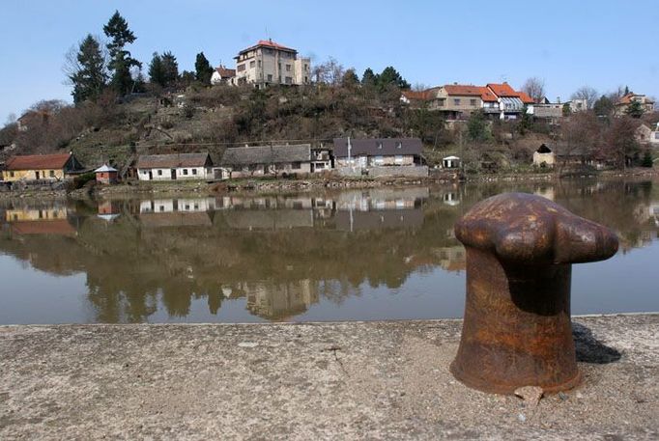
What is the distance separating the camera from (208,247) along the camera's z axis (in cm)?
1895

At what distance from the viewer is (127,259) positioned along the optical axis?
16922 millimetres

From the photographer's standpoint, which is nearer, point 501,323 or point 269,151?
point 501,323

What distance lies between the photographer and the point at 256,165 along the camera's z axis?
65.3 metres

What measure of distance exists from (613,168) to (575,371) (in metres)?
75.1

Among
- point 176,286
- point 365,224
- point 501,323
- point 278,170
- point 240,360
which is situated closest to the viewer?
point 501,323

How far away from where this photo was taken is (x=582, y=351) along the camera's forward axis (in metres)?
5.54

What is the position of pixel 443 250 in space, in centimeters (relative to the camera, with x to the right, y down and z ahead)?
(363, 96, 1645)

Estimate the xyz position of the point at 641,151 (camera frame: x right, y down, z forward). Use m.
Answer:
(42.72, -9.41, 70.62)

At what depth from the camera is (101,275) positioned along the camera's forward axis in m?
14.4

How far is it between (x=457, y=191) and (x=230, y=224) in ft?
88.7

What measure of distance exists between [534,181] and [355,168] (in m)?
21.2

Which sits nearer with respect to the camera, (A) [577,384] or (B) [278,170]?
(A) [577,384]

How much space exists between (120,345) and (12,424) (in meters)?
1.95

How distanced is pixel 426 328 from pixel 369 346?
0.99 m

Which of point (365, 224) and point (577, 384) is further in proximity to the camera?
point (365, 224)

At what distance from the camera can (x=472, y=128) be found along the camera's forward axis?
79312 mm

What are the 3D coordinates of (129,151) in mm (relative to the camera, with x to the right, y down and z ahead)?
(-28687, -9863, 74062)

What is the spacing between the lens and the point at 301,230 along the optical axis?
23.2 metres

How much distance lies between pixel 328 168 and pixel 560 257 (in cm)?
6296

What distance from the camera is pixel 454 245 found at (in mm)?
17359

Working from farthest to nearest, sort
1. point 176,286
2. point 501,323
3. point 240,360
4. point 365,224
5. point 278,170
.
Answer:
point 278,170 > point 365,224 > point 176,286 > point 240,360 > point 501,323

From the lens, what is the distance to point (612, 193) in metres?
38.0
